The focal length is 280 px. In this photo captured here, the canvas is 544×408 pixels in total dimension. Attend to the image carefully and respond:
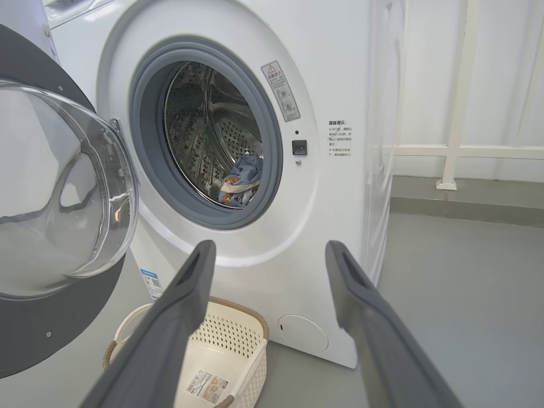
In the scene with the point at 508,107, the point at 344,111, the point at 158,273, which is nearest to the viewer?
the point at 344,111

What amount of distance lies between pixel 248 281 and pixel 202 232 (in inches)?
5.36

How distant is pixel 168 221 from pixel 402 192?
0.858m

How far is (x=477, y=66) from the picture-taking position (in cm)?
90.2

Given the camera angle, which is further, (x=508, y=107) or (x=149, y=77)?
(x=508, y=107)

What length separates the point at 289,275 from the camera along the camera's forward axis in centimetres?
48.8

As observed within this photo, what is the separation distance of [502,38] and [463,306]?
808 mm

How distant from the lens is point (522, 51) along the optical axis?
2.753 feet

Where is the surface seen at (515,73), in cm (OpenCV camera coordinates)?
(76.0, -40.6, 87.0)

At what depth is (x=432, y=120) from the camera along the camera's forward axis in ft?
3.334

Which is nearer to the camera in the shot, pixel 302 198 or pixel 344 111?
pixel 344 111

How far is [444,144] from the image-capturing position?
1033mm

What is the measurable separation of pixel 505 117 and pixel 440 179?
281 millimetres

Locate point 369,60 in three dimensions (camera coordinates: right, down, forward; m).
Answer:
(0.105, -0.156, 0.303)

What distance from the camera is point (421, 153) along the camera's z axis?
40.93 inches

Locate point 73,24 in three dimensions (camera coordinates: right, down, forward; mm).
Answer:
(-338, -305, 446)

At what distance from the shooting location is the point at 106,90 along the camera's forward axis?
497 millimetres

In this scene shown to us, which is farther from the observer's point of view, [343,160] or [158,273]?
[158,273]

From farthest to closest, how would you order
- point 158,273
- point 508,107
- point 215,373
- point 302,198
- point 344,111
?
point 508,107, point 158,273, point 215,373, point 302,198, point 344,111

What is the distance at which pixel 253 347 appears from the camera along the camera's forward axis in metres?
0.563

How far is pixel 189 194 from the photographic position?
0.594 meters

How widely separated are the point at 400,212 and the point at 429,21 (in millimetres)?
648

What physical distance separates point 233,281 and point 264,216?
173mm
